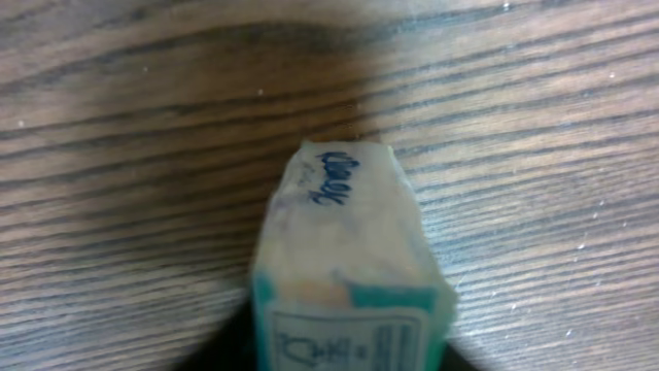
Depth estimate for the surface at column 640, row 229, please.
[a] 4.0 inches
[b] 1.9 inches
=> a
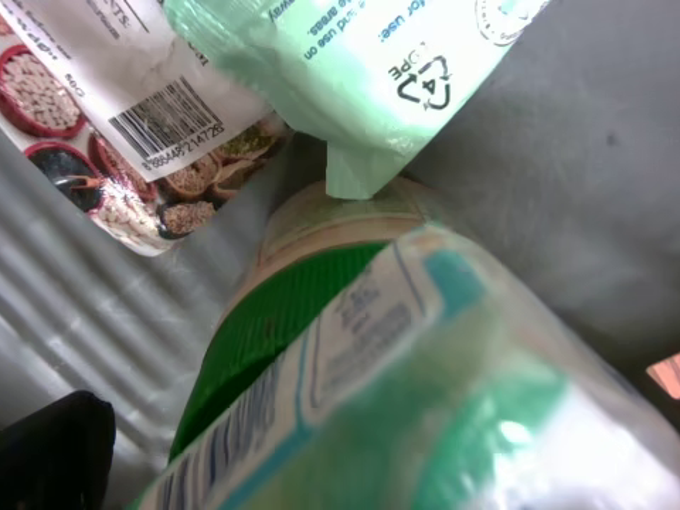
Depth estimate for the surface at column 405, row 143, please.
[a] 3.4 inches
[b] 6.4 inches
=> a
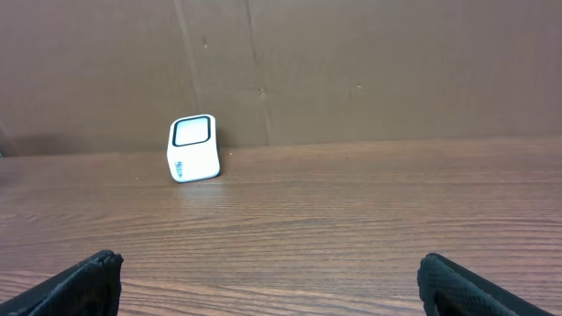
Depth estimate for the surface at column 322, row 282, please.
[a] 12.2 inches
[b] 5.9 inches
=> a
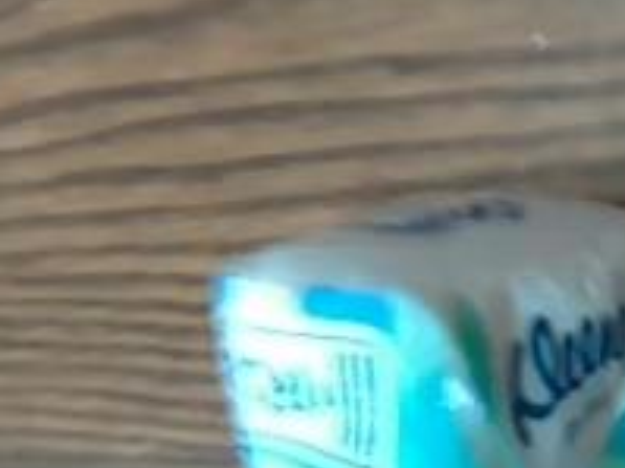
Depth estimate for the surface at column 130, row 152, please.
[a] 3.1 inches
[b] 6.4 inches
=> b
